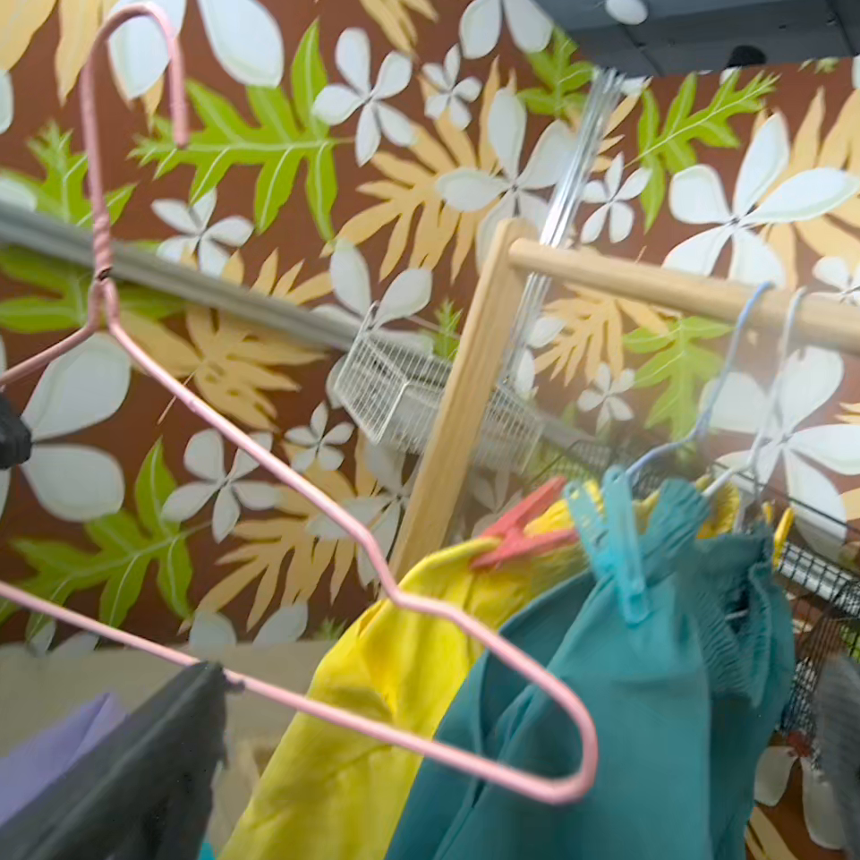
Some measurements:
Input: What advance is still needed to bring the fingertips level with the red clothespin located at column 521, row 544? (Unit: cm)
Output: ~14.3 cm
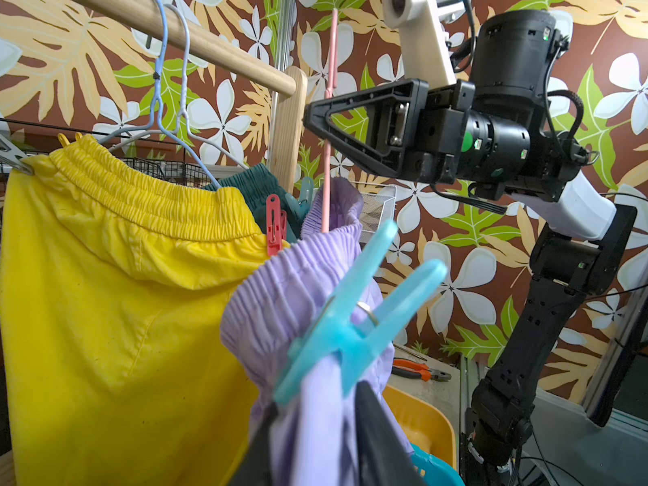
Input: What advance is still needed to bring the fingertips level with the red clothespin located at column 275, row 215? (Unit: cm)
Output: ~16.6 cm
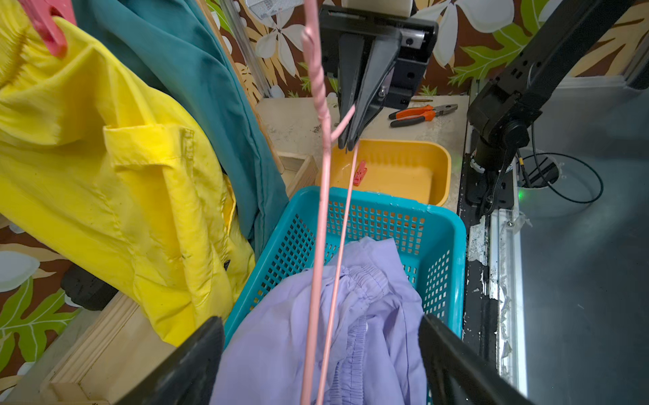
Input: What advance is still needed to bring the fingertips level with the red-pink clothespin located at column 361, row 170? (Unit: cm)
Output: ~42.9 cm
